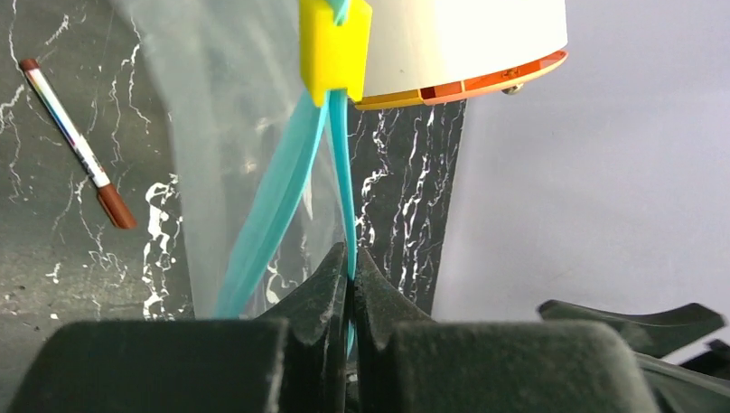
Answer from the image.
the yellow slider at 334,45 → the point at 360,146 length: 44.4 centimetres
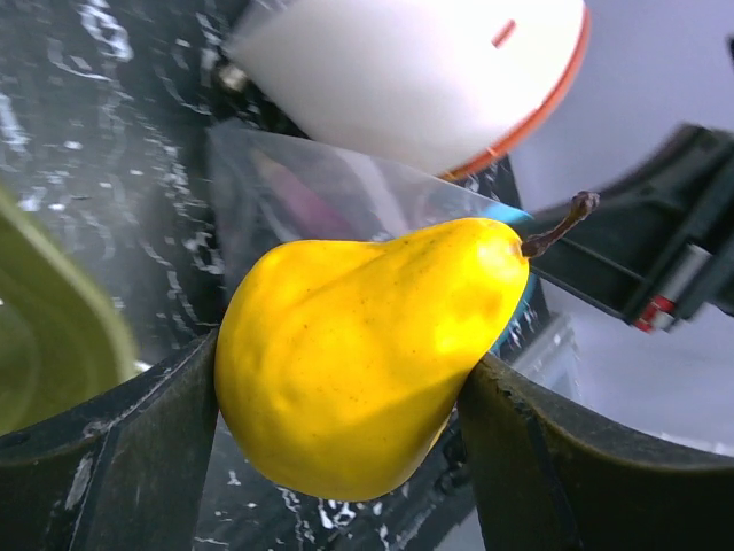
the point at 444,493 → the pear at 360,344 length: 61.7 centimetres
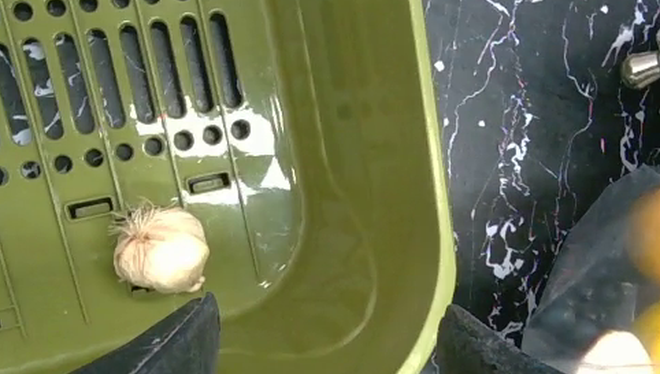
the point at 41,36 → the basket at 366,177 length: 18.0 centimetres
